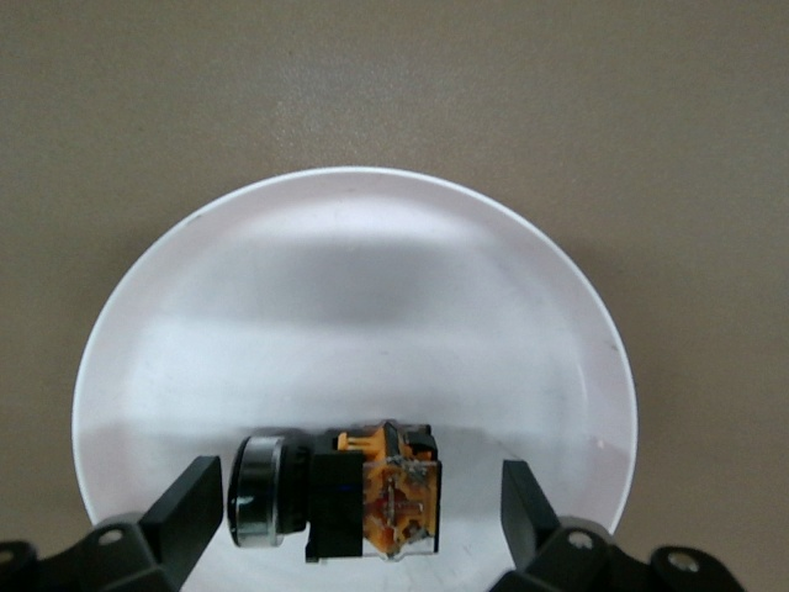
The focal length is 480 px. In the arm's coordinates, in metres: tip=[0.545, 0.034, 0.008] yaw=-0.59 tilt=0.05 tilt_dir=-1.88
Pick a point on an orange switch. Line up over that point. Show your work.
Orange switch: at (370, 493)
Going straight down, the gripper lands at: (366, 471)
Error right in the image ≈ 0.001 m
Error up in the image ≈ 0.000 m
Image right, in the arm's axes = (cos(yaw), sin(yaw)) = (cos(-0.59), sin(-0.59)) = (0.831, -0.556)
Image up, in the arm's axes = (-sin(yaw), cos(yaw)) = (0.556, 0.831)
Move = error right * image right + error up * image up = 0.001 * (0.831, -0.556) + 0.000 * (0.556, 0.831) = (0.001, -0.001) m
New position = tip + move = (0.545, 0.034) + (0.001, -0.001) = (0.546, 0.033) m
Distance to move = sqrt(0.001^2 + (-0.001)^2) = 0.001 m
Lined up before the move (within 0.02 m)? 0.001 < 0.02, so yes
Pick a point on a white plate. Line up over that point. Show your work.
White plate: at (358, 284)
Going straight down, the gripper lands at: (366, 471)
Error right in the image ≈ -0.002 m
Error up in the image ≈ 0.064 m
Image right, in the arm's axes = (cos(yaw), sin(yaw)) = (cos(-0.59), sin(-0.59)) = (0.831, -0.556)
Image up, in the arm's axes = (-sin(yaw), cos(yaw)) = (0.556, 0.831)
Move = error right * image right + error up * image up = -0.002 * (0.831, -0.556) + 0.064 * (0.556, 0.831) = (0.034, 0.054) m
New position = tip + move = (0.545, 0.034) + (0.034, 0.054) = (0.579, 0.088) m
Distance to move = sqrt(0.034^2 + 0.054^2) = 0.064 m
Lined up before the move (within 0.02 m)? 0.064 >= 0.02, so no
